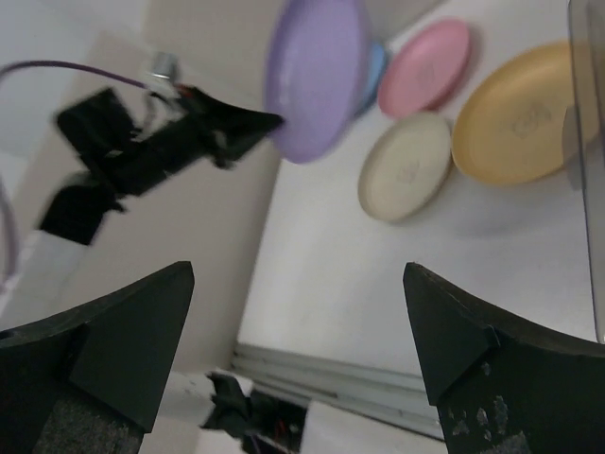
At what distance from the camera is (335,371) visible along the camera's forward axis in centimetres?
60.7

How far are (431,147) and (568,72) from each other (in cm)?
20.3

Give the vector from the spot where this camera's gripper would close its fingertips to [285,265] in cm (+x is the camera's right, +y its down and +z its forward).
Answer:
(-5.3, 7.4, 69.9)

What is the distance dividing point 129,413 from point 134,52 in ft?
3.498

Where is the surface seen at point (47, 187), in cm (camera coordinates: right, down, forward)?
(-57.8, -8.0, 80.6)

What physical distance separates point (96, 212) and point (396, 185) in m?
0.452

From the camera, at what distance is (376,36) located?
84.2 centimetres

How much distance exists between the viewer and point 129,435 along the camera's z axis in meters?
0.100

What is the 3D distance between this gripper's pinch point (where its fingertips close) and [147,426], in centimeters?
7.1

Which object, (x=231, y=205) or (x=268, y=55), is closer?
(x=268, y=55)

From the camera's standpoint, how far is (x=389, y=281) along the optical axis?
0.577m

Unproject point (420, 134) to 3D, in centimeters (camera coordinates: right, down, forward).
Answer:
(18.8, -15.4, 63.6)

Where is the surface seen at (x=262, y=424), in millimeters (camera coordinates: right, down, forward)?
(-85, 348, 642)

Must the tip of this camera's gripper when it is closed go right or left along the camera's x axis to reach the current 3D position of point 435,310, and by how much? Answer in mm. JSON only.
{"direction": "right", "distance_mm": 44}

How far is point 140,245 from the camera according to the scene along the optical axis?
881 mm

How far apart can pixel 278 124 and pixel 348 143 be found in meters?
0.368

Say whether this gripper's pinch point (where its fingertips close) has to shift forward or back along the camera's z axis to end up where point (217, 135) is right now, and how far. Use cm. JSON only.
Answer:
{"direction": "forward", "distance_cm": 27.9}

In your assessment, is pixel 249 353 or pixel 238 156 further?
pixel 249 353

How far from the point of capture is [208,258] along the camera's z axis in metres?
0.969

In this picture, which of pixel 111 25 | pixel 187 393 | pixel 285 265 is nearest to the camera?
pixel 187 393

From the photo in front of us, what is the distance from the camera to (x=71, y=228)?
399mm

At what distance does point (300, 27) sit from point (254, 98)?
0.734 metres

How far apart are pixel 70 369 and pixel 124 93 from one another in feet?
3.299

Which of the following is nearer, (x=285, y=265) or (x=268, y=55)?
(x=268, y=55)

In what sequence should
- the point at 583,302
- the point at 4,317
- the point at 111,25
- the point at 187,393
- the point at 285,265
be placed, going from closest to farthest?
the point at 583,302
the point at 4,317
the point at 187,393
the point at 285,265
the point at 111,25

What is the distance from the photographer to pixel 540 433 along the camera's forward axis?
0.065 metres

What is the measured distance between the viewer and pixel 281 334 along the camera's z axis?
2.513 ft
